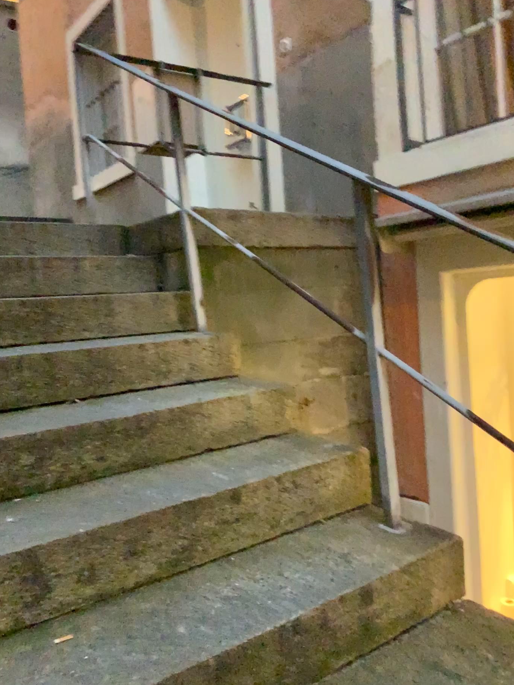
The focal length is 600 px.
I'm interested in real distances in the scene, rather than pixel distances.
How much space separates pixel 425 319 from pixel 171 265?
1.23 metres

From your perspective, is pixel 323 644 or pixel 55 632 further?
pixel 323 644

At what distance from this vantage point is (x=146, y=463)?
1683 mm

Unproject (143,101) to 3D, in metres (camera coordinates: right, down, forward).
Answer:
(-0.66, -1.39, 3.42)

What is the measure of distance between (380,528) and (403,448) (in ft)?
4.71

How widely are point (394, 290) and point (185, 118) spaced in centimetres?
193

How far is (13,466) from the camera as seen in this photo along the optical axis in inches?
57.9

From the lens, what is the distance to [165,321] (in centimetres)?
241

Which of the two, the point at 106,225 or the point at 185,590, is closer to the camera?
the point at 185,590

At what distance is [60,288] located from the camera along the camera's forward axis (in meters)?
2.31

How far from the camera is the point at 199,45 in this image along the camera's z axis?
4.62m

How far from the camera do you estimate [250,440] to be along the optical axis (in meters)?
1.93

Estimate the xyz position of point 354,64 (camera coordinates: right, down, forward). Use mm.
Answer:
(504, -1429, 3055)

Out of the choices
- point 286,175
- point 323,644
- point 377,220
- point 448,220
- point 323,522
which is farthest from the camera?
point 286,175

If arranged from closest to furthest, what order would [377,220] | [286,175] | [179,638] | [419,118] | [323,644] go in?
[179,638] → [323,644] → [377,220] → [419,118] → [286,175]

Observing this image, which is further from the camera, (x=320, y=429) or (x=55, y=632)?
(x=320, y=429)

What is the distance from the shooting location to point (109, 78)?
3391 millimetres

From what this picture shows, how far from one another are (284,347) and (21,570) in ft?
5.77

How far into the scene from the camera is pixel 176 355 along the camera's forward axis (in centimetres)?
211

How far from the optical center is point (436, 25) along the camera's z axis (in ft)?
9.93

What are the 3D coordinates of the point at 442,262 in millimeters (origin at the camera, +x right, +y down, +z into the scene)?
(857, -369, 2761)

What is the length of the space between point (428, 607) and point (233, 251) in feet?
5.14

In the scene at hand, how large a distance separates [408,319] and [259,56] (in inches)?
75.6
